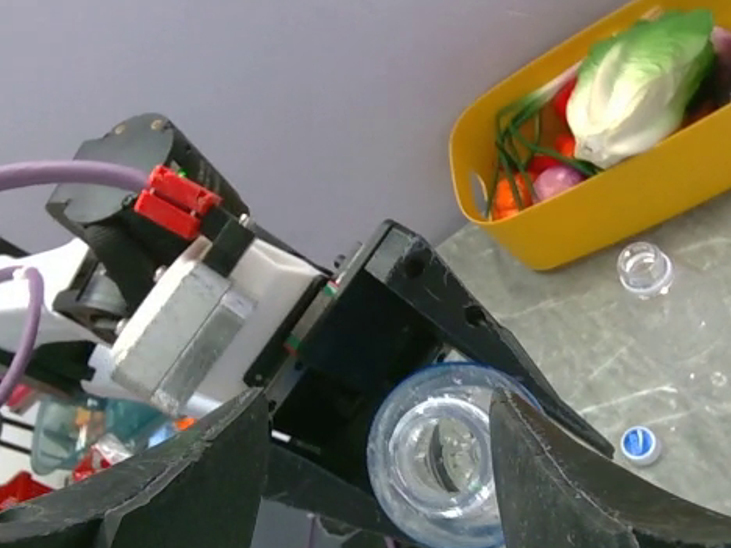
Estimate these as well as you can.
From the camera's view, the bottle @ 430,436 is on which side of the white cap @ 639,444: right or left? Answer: left
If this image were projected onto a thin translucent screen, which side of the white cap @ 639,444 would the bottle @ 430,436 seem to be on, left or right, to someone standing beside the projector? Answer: left
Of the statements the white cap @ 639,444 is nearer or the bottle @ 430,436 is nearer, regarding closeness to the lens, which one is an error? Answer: the white cap is nearer
